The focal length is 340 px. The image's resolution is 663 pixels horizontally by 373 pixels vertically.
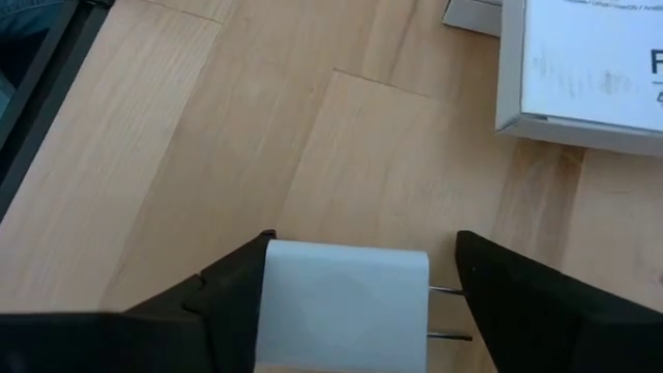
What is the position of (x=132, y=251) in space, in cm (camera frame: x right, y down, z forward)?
(-6.4, 2.0, 10.6)

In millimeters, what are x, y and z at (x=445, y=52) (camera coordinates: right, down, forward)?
(39, -47, 116)

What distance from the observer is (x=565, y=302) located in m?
0.062

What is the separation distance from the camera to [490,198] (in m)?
0.110

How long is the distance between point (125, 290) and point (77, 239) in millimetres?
23

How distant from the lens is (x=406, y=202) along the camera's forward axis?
0.358 feet

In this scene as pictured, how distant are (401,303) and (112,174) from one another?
0.099 meters

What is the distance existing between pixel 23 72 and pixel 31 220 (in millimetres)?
50

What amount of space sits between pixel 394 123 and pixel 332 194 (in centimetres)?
3.2

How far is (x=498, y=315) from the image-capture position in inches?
3.23

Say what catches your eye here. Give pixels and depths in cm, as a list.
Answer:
- prongs [447,291]: 10.5 cm

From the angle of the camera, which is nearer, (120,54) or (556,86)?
(556,86)

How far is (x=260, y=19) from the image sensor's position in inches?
4.59

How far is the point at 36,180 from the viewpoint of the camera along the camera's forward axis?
0.356ft

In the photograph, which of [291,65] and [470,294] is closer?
[470,294]

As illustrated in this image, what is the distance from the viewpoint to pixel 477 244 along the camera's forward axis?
94 millimetres

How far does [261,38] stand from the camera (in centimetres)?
11.6
